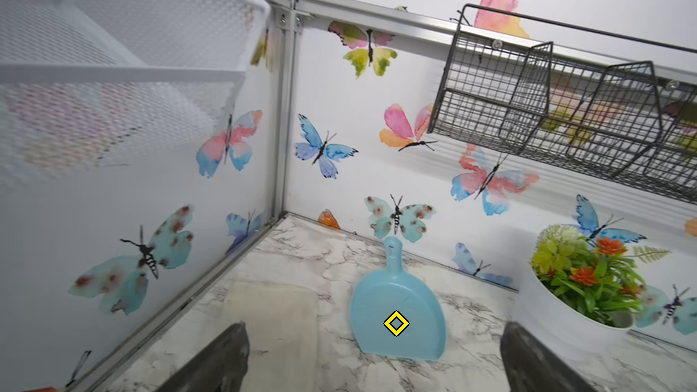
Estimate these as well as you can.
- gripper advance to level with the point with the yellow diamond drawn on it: 193 mm
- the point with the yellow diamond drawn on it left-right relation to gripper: Right
